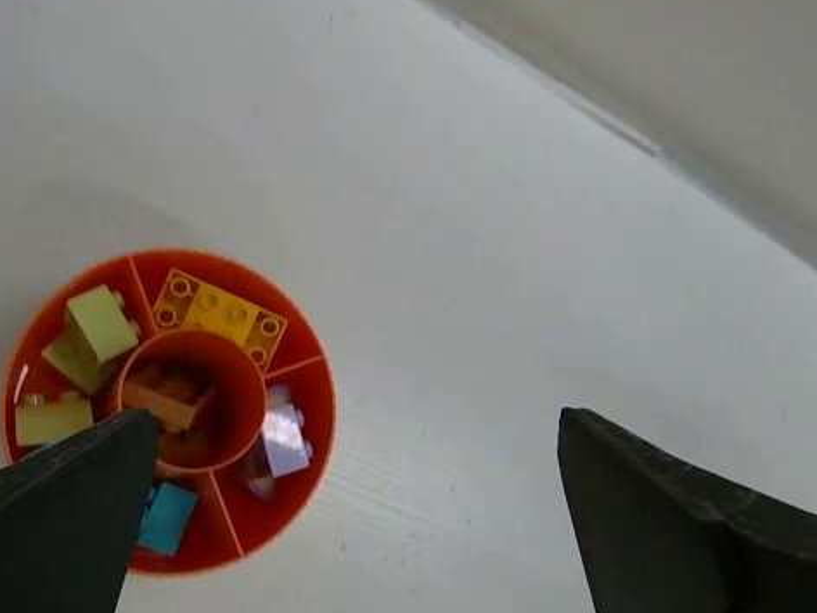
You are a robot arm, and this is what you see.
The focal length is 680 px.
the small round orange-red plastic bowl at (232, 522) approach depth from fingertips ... 5.6 cm
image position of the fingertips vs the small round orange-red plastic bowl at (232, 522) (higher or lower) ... higher
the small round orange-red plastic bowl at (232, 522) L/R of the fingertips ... left
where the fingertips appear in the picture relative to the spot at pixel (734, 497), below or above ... above
